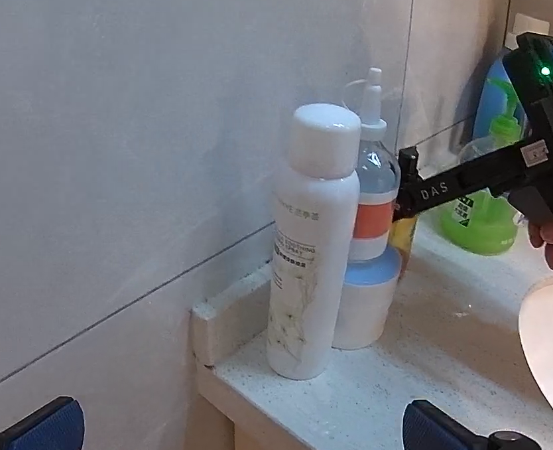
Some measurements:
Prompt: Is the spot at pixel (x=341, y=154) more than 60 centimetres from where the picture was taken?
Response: No

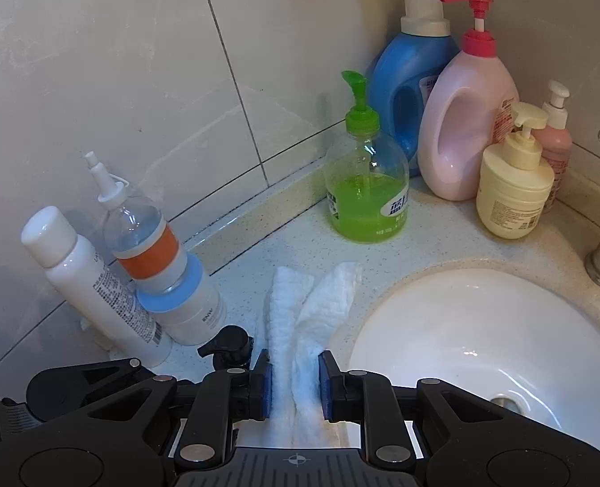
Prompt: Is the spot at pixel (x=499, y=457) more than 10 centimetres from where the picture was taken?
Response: No

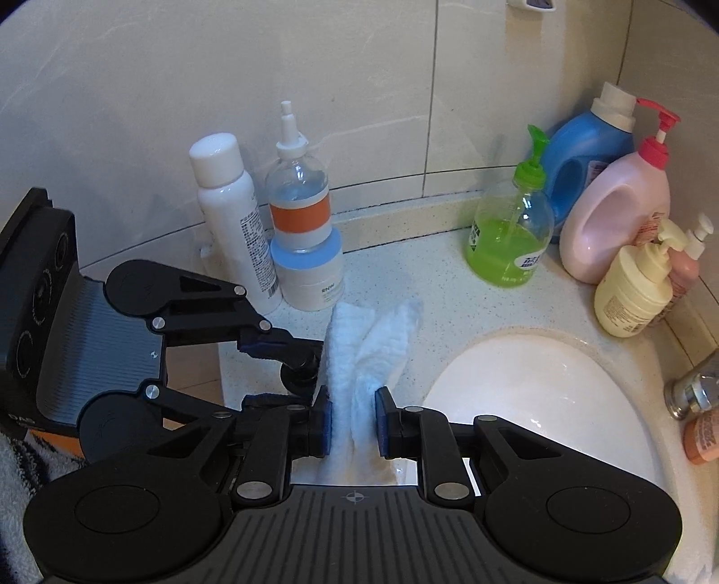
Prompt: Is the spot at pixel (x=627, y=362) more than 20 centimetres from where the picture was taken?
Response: Yes

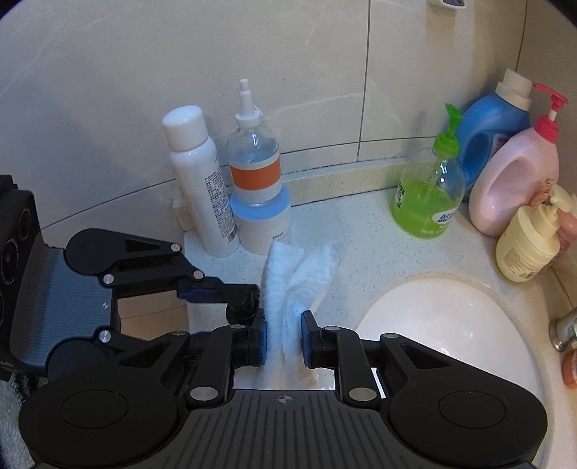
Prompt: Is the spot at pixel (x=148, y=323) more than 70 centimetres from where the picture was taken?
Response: No

